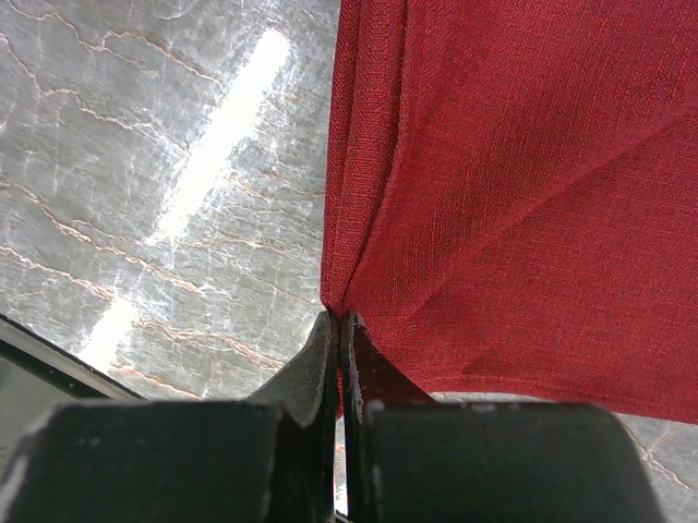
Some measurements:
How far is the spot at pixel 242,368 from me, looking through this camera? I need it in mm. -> 221 millimeters or so.
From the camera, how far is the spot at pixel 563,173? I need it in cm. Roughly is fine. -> The depth is 18 centimeters.
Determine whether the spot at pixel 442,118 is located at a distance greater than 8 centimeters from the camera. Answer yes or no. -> Yes.
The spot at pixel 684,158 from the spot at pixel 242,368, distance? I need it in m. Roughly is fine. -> Roughly 0.23 meters in a straight line.
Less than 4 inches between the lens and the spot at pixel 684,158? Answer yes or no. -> No.
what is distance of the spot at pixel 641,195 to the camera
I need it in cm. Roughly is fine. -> About 19 centimeters.
